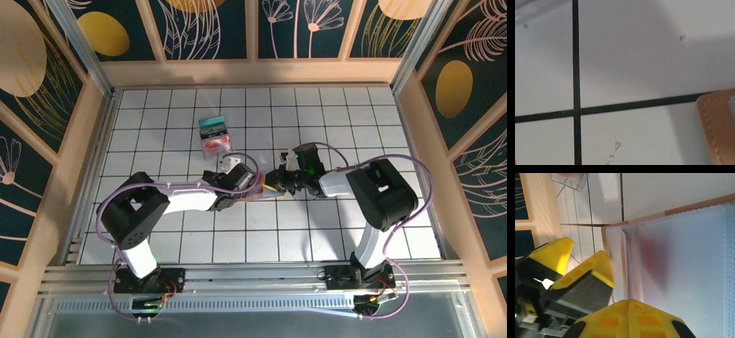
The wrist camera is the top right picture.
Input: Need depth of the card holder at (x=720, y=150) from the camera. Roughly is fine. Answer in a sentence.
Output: The camera is 11 cm from the card holder at (x=720, y=150).
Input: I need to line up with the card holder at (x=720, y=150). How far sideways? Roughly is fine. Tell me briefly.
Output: Something like 3 cm to the right.
